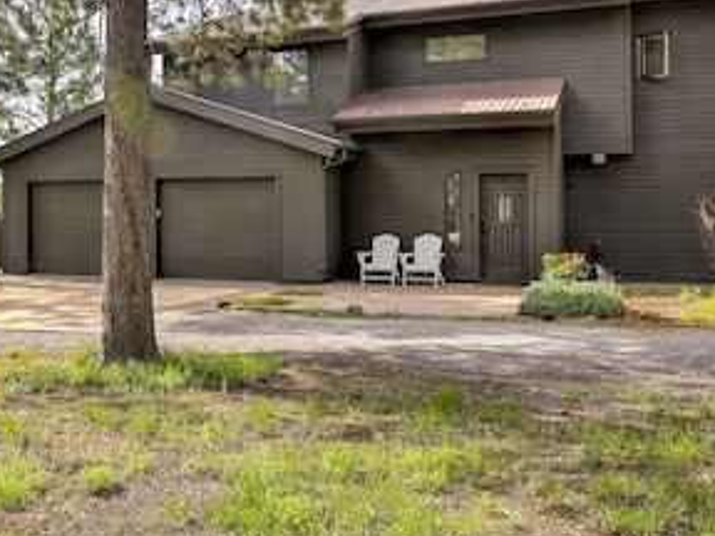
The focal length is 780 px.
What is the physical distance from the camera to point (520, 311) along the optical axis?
991 cm

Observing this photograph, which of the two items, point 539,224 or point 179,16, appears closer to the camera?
point 179,16

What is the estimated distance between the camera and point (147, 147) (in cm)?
566

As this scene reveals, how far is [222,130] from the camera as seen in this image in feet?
44.9

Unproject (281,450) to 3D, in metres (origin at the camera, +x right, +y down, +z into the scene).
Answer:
(-0.38, 0.86, 3.86)

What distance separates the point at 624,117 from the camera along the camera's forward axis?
14.4m

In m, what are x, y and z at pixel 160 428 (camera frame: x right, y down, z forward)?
(-1.06, 0.85, 4.17)

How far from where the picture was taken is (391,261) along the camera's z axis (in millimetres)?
13900

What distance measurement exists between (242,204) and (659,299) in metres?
6.63

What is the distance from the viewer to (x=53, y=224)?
569 inches

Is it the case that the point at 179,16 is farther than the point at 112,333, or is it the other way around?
the point at 179,16

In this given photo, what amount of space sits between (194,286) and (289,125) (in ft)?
12.6

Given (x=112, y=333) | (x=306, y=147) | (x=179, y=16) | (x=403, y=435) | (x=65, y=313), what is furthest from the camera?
(x=306, y=147)

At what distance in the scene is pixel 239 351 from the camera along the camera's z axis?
6.74 metres

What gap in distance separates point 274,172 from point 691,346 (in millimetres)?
7632

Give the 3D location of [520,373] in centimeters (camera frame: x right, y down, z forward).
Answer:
(114, 74, 621)

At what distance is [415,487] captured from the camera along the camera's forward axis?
3.46 m

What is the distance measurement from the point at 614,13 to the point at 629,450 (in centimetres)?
1191

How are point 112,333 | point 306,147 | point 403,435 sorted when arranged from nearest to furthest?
point 403,435 < point 112,333 < point 306,147

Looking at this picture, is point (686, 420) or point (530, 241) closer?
point (686, 420)

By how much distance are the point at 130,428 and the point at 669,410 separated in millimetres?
3133

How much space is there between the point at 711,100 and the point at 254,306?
9129 millimetres

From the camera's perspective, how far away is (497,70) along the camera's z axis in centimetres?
1494
